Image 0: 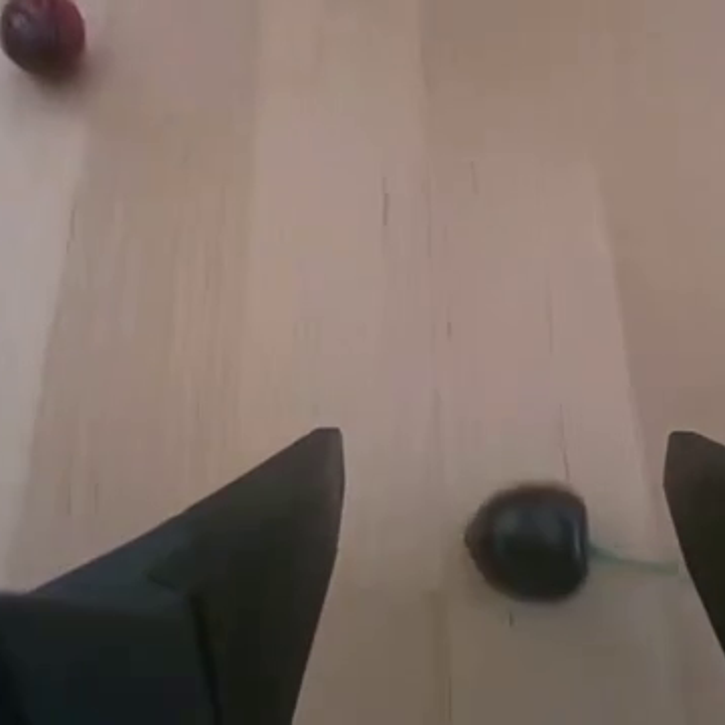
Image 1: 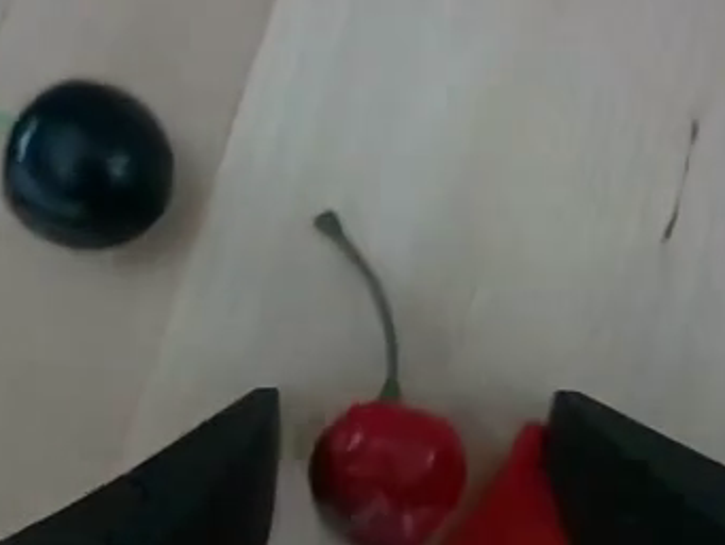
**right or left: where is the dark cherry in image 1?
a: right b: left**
b

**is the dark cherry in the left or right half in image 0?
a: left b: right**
b

